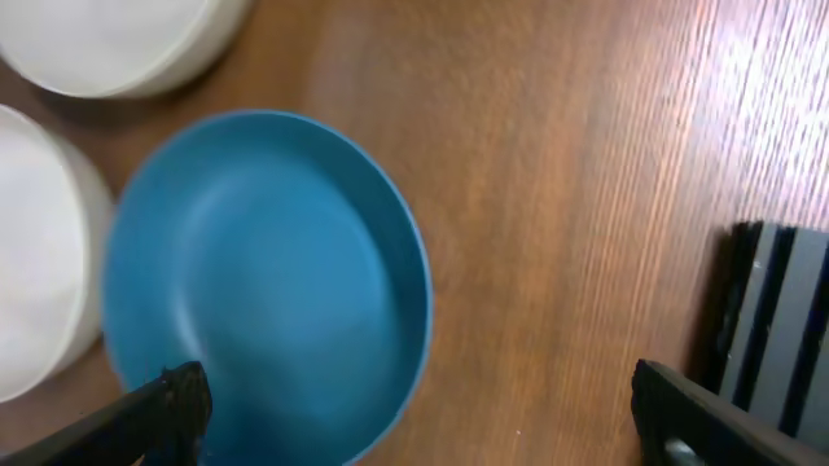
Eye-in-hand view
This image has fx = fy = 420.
I'm trying to aim at the white bowl at pixel 96,49 — tell me the sideways and up/down shift. -> 9.1 inches to the left, 2.6 inches up
how far left-right is the blue bowl at pixel 266,276 relative to the hand -> 3.7 inches to the left
What advance is still needed to bring the fingertips level with the blue bowl at pixel 266,276? -> 6.4 inches
